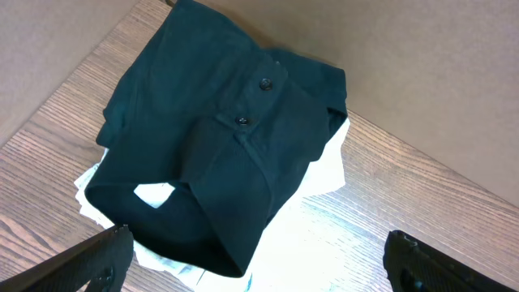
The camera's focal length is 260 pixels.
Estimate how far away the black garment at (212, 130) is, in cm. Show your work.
Physical size ≈ 20.4 cm
Edges: (139, 241), (265, 50)
Size in the image = sqrt((265 - 139)^2 + (241 - 50)^2) = 229 px
Distance from the camera = focal length * physical size / size in the image = 260 * 20.4 / 229 = 23.2 cm
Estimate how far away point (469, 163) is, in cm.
39.5
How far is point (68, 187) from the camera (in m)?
0.342
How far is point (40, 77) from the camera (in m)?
0.339
